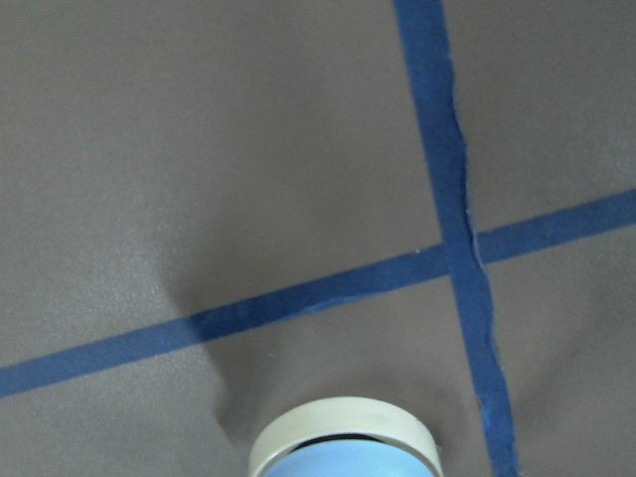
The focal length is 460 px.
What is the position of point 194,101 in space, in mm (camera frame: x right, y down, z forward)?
(-31, -35, 115)

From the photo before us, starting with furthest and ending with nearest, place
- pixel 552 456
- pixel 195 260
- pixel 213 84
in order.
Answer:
pixel 552 456
pixel 195 260
pixel 213 84

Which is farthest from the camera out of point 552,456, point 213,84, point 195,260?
point 552,456

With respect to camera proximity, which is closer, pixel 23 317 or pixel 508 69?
pixel 508 69

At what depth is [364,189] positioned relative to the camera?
0.413 feet

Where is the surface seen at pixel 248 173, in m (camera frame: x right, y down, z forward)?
(-0.019, -0.018, 0.123)

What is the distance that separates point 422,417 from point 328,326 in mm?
50

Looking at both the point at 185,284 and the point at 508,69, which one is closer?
the point at 508,69

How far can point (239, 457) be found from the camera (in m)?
0.167

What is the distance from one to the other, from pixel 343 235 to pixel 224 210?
1.34 inches

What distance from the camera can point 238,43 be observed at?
0.110 m

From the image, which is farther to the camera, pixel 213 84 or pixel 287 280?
pixel 287 280

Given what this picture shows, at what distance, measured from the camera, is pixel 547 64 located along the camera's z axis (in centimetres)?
11.5

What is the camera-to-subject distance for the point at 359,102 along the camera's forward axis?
0.116m

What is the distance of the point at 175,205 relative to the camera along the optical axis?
0.416ft

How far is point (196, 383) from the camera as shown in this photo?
0.501 ft

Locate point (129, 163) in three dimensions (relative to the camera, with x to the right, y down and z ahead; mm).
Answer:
(-50, -20, 122)

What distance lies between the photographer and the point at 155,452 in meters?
0.165

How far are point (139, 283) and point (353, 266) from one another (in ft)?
0.209

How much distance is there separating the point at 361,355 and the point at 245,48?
96 millimetres

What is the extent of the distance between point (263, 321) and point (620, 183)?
110mm

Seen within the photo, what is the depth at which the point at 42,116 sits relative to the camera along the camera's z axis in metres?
0.116

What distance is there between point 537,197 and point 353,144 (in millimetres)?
54
